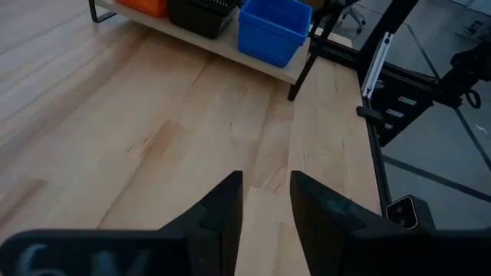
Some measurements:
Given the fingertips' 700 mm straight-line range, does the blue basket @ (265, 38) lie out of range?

No.

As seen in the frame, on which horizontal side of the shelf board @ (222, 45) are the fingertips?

Right.

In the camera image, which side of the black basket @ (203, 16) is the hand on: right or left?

Right.

